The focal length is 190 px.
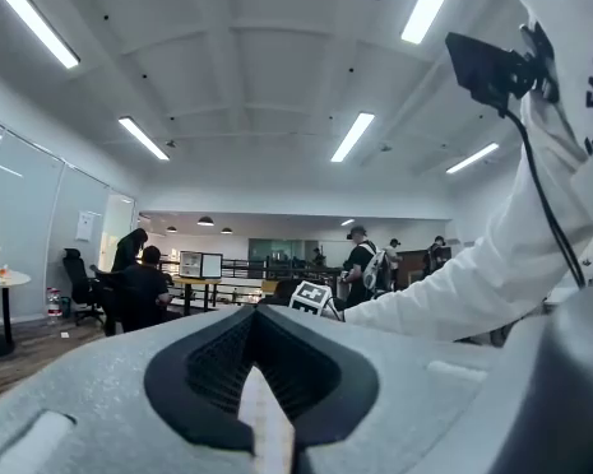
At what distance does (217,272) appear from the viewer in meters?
3.223

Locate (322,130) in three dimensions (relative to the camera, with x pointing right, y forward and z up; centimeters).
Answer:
(56.3, 349.8, 207.2)

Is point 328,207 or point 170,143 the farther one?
point 328,207

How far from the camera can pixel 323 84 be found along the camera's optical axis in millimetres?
2413

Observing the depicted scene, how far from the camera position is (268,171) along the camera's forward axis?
4156mm

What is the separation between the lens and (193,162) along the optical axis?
390.5 centimetres

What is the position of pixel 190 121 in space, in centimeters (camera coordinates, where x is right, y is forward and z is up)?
(-199.2, 295.7, 223.6)

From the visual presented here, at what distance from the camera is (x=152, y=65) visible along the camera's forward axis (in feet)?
5.219

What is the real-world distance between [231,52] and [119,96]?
1948 mm

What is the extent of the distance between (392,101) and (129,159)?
5207 millimetres

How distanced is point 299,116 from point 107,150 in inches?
146.53

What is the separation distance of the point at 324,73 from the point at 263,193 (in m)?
2.599

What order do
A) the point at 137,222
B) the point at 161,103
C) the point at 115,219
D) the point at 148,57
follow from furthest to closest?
the point at 137,222
the point at 115,219
the point at 161,103
the point at 148,57

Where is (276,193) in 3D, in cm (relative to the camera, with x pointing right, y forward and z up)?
(-43.3, 412.8, 96.1)

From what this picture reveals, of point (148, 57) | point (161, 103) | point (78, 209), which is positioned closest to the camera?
point (148, 57)

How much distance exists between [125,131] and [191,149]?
1.564 m

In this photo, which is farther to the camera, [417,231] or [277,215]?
[417,231]

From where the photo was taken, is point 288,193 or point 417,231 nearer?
point 288,193

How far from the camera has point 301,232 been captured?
5.855 m

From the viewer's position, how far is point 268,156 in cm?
418.7

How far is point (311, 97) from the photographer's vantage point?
2.717m

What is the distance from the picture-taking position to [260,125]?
132.52 inches

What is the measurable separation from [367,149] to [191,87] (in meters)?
3.675
